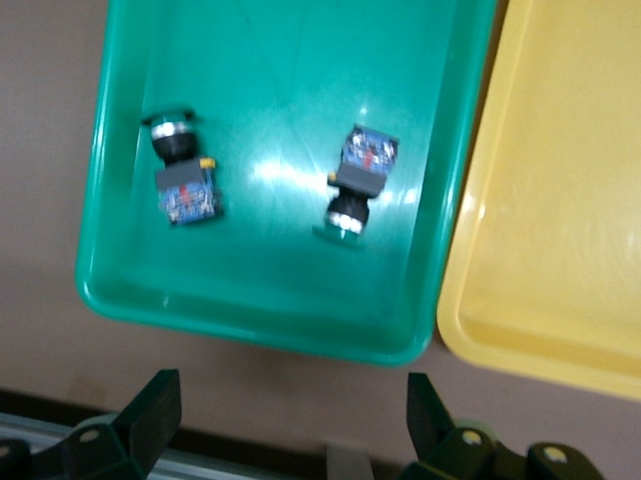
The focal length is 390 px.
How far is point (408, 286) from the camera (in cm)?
28.5
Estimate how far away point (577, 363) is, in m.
0.27
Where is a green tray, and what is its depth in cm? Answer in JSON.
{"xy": [278, 75], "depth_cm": 28.0}
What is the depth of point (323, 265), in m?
0.29
